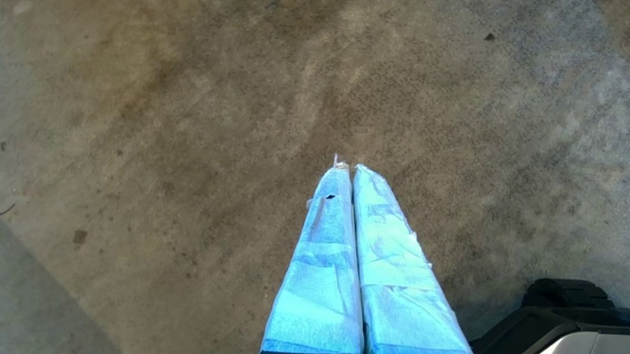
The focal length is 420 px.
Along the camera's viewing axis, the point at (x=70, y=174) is 597 millimetres out.
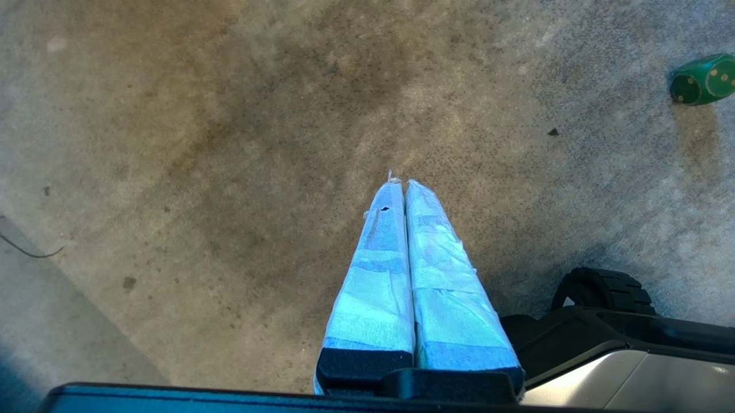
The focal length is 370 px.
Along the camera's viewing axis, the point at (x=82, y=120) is 510 millimetres out.
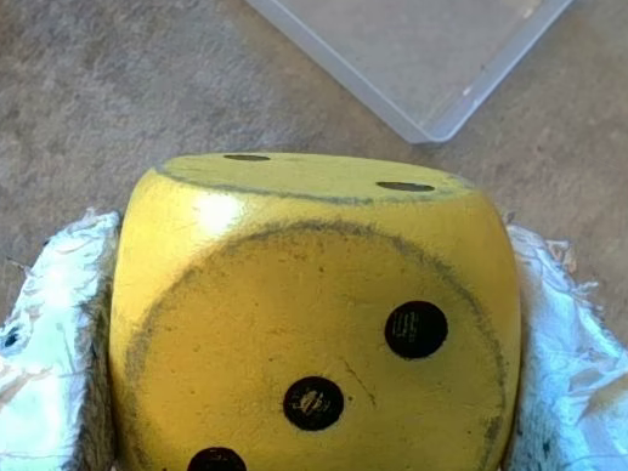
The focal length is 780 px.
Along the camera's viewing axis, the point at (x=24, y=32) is 589 millimetres out.
